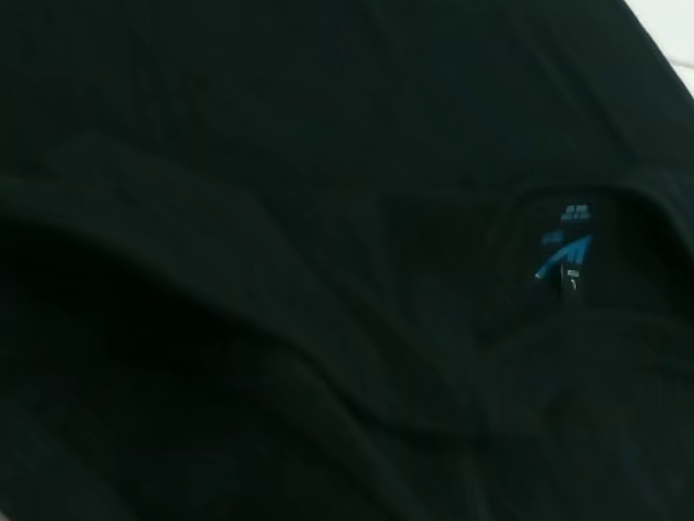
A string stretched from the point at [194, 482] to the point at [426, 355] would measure 96 millimeters.
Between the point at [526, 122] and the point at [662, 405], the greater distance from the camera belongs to the point at [526, 122].
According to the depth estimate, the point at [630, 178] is 444 millimeters from the camera.
